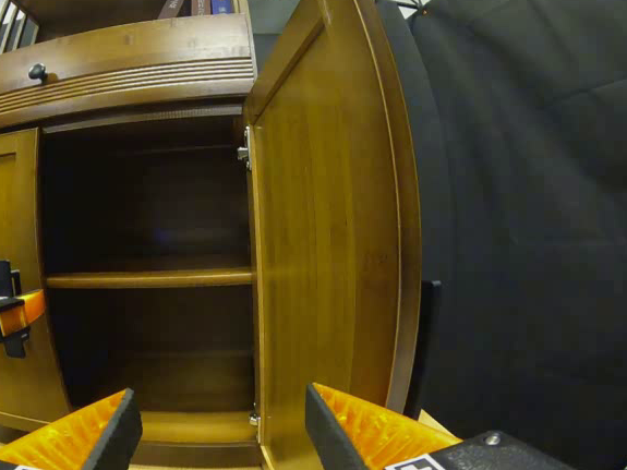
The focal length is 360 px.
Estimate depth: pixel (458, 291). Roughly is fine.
103 centimetres from the camera.

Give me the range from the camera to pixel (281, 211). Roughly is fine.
Depth: 27 centimetres.

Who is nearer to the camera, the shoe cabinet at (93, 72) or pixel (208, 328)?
The shoe cabinet at (93, 72) sits closer.

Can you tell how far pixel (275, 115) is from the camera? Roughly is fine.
That's 26 centimetres.

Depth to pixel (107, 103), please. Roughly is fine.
32 centimetres.

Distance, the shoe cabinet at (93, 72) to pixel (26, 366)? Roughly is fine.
I get 45 centimetres.

